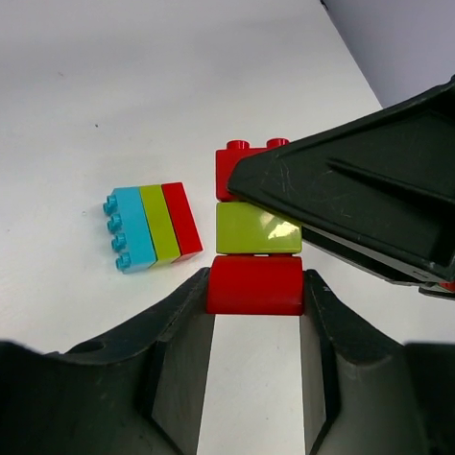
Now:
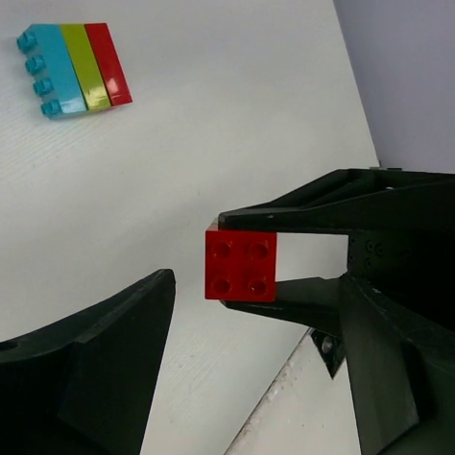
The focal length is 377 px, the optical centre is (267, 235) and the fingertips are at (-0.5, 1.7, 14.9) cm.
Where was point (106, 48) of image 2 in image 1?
[180, 204]
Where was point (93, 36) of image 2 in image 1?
[169, 195]
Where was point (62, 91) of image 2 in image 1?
[135, 245]
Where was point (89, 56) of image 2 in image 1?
[164, 212]
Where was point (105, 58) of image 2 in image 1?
[177, 211]
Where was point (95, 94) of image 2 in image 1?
[166, 245]
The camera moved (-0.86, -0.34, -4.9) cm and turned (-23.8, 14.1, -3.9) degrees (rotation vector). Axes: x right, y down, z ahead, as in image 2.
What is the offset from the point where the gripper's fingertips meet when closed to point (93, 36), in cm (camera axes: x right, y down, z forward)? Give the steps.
In image 1: (169, 195)
Lens distortion: small
Without the rotation = (169, 195) rotated by (23.8, -14.1, 3.9) degrees = (43, -11)
Disparity in x = 43 - 93 = -50 px
Pixels from centre = 43 - 267 = -224 px
Depth = (focal length * move right - pixels from centre * move ahead) / disparity = (377 * (-0.86) - (-224) * (-4.9)) / (-50) = (-324.22 - 1097.6) / (-50) = -1421.82 / (-50) = 28.4 cm
Right of the camera ~ -13.3 cm
Down from the camera ~ -15.2 cm
Offset = (right, down, depth) - fingertips = (-13.3, -15.2, 28.4) - (-0.5, 1.7, 14.9) = (-12.8, -16.9, 13.5) cm
Is that point where the fingertips would close? no
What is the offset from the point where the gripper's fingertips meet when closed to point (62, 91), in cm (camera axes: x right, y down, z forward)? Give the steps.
In image 1: (135, 245)
Lens distortion: small
Without the rotation = (135, 245) rotated by (23.8, -14.1, 3.9) degrees = (4, 54)
Disparity in x = 4 - 62 = -58 px
Pixels from centre = 4 - 267 = -263 px
Depth = (focal length * move right - pixels from centre * move ahead) / disparity = (377 * (-0.86) - (-263) * (-4.9)) / (-58) = (-324.22 - 1288.7) / (-58) = -1612.92 / (-58) = 27.8 cm
Right of the camera ~ -15.3 cm
Down from the camera ~ -10.8 cm
Offset = (right, down, depth) - fingertips = (-15.3, -10.8, 27.8) - (-0.5, 1.7, 14.9) = (-14.8, -12.5, 12.9) cm
Is that point where the fingertips would close? no
